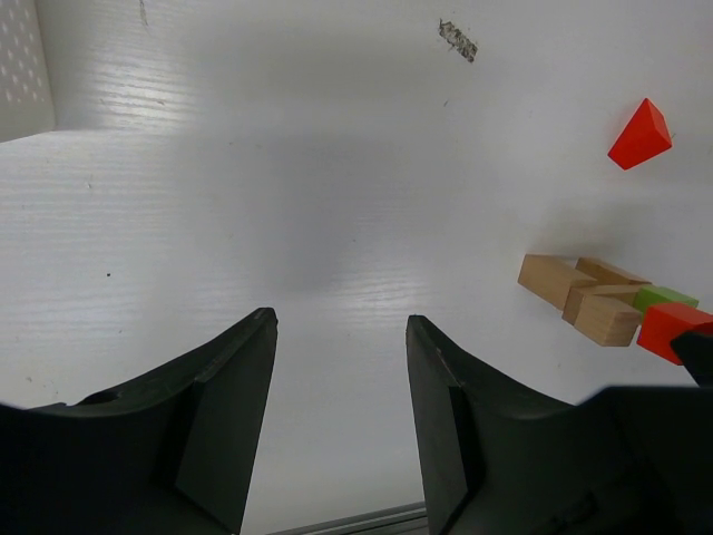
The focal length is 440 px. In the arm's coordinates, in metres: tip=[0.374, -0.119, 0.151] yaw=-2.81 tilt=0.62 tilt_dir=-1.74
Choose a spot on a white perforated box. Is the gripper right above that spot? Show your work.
White perforated box: at (26, 97)
Going straight down, the gripper lands at: (277, 227)
Error right in the image ≈ -0.108 m
Error up in the image ≈ 0.073 m
Image right, in the arm's axes = (cos(yaw), sin(yaw)) = (cos(-2.81), sin(-2.81)) = (-0.946, -0.326)
Image up, in the arm's axes = (-sin(yaw), cos(yaw)) = (0.326, -0.946)
Move = error right × image right + error up × image up = -0.108 × (-0.946, -0.326) + 0.073 × (0.326, -0.946) = (0.126, -0.034) m
Goal = tip + move = (0.374, -0.119) + (0.126, -0.034) = (0.500, -0.153) m
Distance to move = √(0.126² + (-0.034)²) = 0.131 m
Lined up (within 0.02 m)? 0.131 ≥ 0.02, so no
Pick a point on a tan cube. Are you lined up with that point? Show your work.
Tan cube: at (622, 292)
Going straight down, the gripper lands at: (277, 227)
Error right in the image ≈ 0.223 m
Error up in the image ≈ -0.047 m
Image right, in the arm's axes = (cos(yaw), sin(yaw)) = (cos(-2.81), sin(-2.81)) = (-0.946, -0.326)
Image up, in the arm's axes = (-sin(yaw), cos(yaw)) = (0.326, -0.946)
Move = error right × image right + error up × image up = 0.223 × (-0.946, -0.326) + (-0.047) × (0.326, -0.946) = (-0.226, -0.028) m
Goal = tip + move = (0.374, -0.119) + (-0.226, -0.028) = (0.148, -0.147) m
Distance to move = √((-0.226)² + (-0.028)²) = 0.228 m
Lined up (within 0.02 m)? 0.228 ≥ 0.02, so no
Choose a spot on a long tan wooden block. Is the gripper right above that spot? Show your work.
Long tan wooden block: at (548, 278)
Going straight down, the gripper lands at: (277, 227)
Error right in the image ≈ 0.189 m
Error up in the image ≈ -0.045 m
Image right, in the arm's axes = (cos(yaw), sin(yaw)) = (cos(-2.81), sin(-2.81)) = (-0.946, -0.326)
Image up, in the arm's axes = (-sin(yaw), cos(yaw)) = (0.326, -0.946)
Move = error right × image right + error up × image up = 0.189 × (-0.946, -0.326) + (-0.045) × (0.326, -0.946) = (-0.193, -0.019) m
Goal = tip + move = (0.374, -0.119) + (-0.193, -0.019) = (0.181, -0.138) m
Distance to move = √((-0.193)² + (-0.019)²) = 0.194 m
Lined up (within 0.02 m)? 0.194 ≥ 0.02, so no
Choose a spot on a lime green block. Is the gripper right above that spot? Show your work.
Lime green block: at (650, 295)
Going straight down, the gripper lands at: (277, 227)
Error right in the image ≈ 0.236 m
Error up in the image ≈ -0.048 m
Image right, in the arm's axes = (cos(yaw), sin(yaw)) = (cos(-2.81), sin(-2.81)) = (-0.946, -0.326)
Image up, in the arm's axes = (-sin(yaw), cos(yaw)) = (0.326, -0.946)
Move = error right × image right + error up × image up = 0.236 × (-0.946, -0.326) + (-0.048) × (0.326, -0.946) = (-0.239, -0.032) m
Goal = tip + move = (0.374, -0.119) + (-0.239, -0.032) = (0.135, -0.151) m
Distance to move = √((-0.239)² + (-0.032)²) = 0.241 m
Lined up (within 0.02 m)? 0.241 ≥ 0.02, so no
